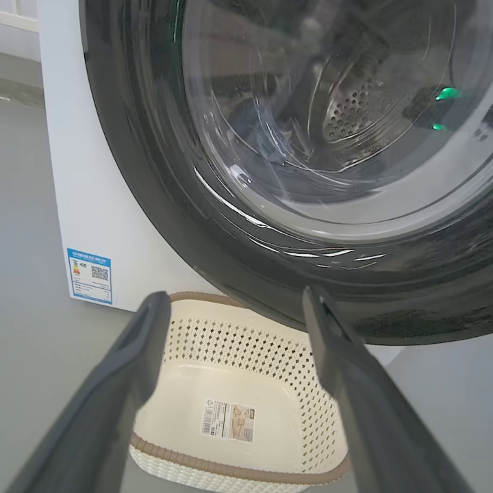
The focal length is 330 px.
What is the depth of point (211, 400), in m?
0.48
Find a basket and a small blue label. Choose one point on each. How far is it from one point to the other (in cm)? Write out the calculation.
Basket: at (239, 433), depth ~ 45.5 cm
Small blue label: at (90, 269), depth ~ 49.5 cm
Offset in the image plane ~ 31.3 cm
Depth offset = 49.5 - 45.5 = 4.0 cm
Total distance = sqrt(offset in the image plane**2 + depth offset**2) = sqrt(31.3**2 + 4.0**2) = 31.6 cm
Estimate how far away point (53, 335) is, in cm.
50.0
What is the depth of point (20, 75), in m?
0.92
